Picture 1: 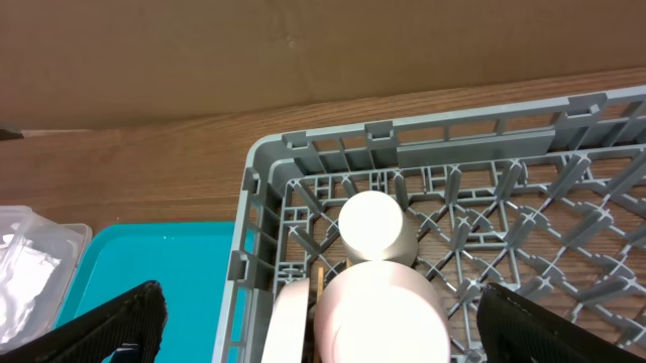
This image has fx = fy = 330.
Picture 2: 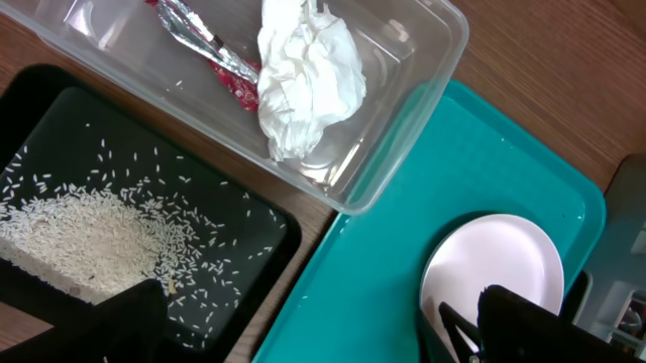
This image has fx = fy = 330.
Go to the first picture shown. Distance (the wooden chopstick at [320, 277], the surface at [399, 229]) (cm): 12.5
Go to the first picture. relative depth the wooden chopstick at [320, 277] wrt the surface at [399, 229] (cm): 8.4
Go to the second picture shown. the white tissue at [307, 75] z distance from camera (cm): 29.1
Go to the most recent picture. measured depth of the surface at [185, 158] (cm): 32.1
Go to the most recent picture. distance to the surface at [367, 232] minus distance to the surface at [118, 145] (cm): 5.5
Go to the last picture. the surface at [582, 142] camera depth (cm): 41.2
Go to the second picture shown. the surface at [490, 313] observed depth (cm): 9.0
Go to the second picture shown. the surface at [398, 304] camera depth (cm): 37.5
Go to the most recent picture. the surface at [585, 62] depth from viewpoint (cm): 40.6
